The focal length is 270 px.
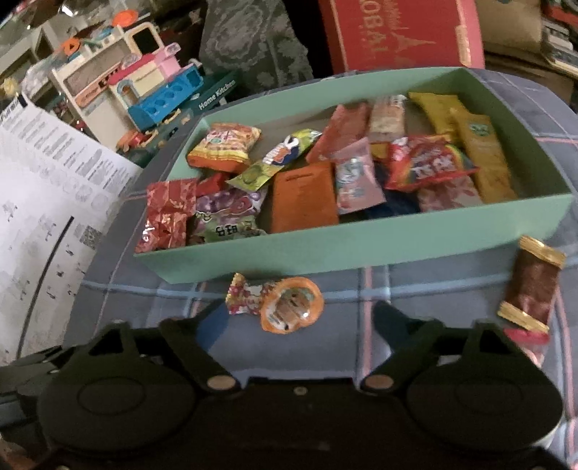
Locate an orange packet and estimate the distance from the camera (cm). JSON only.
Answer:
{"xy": [303, 196], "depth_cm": 23.5}

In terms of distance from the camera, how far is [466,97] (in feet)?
0.869

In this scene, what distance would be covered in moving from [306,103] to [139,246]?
27.0 cm

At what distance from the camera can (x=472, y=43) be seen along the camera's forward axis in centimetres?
35.1

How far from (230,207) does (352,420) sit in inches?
8.89

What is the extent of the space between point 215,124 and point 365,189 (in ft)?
0.704

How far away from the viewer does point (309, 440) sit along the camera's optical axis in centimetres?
3.9

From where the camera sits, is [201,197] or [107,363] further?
[201,197]

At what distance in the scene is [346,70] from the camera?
1.628 feet

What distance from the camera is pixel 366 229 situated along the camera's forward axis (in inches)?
6.50

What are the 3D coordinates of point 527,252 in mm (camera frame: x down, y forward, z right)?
(11, 155, 182)

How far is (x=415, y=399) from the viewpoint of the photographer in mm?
47

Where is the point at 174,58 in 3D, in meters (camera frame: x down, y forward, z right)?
(-0.656, 0.739, -0.455)

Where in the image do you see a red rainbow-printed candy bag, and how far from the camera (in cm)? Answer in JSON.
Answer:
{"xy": [430, 164], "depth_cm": 20.0}

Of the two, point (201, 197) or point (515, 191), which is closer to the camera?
point (515, 191)

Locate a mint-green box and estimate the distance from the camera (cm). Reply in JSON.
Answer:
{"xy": [346, 249], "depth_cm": 18.5}

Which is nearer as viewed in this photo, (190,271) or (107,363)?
(107,363)

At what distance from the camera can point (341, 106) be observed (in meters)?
0.321

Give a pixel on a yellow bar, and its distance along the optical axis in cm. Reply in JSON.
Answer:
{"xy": [482, 158], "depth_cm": 20.1}

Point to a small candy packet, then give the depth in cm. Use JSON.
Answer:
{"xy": [276, 303], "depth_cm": 19.1}

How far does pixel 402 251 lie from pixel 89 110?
95.6 centimetres

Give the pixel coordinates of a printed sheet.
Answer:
(43, 202)

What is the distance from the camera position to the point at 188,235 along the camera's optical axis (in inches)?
9.08
